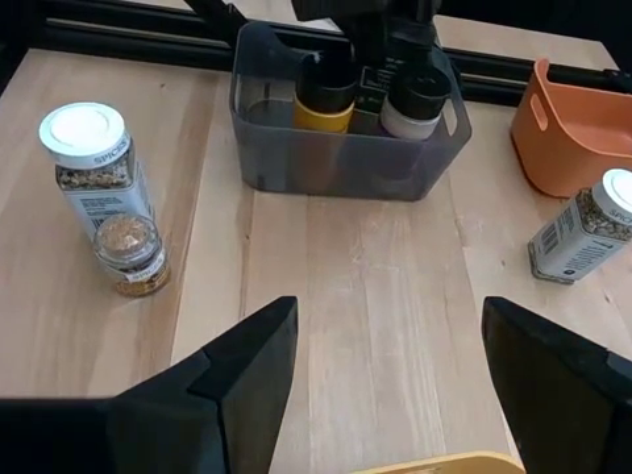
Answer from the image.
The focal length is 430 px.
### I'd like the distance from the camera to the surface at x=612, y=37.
104.7 cm

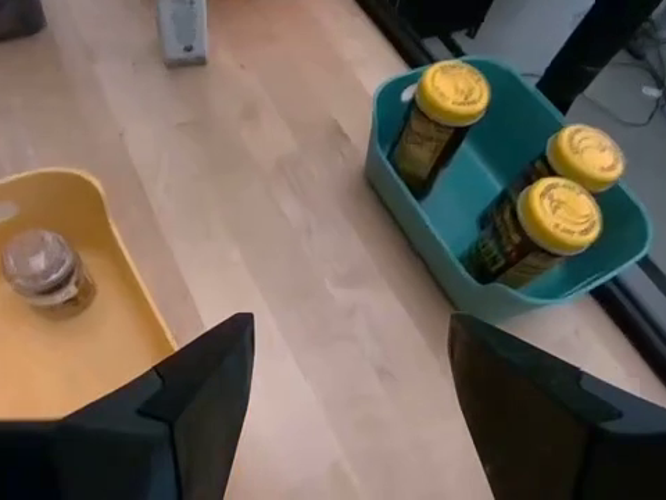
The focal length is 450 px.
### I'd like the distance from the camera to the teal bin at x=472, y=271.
34.3 cm

